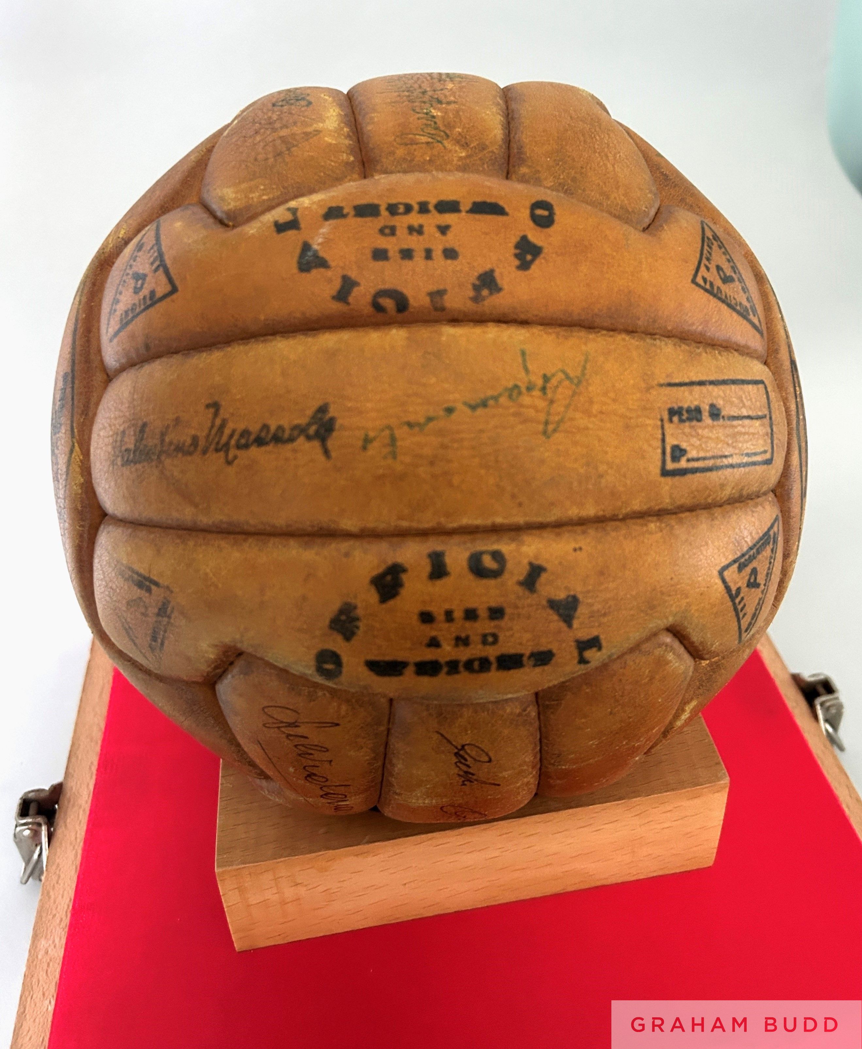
Width across the vintage leather football @ (430, 446), please. Use inches. Answer: 7.8 inches
length the wooden display stand @ (459, 860) please
Use inches. Answer: 6.5 inches
The wooden display stand @ (459, 860) is how far from the camera, in inches? Answer: 18.0 inches
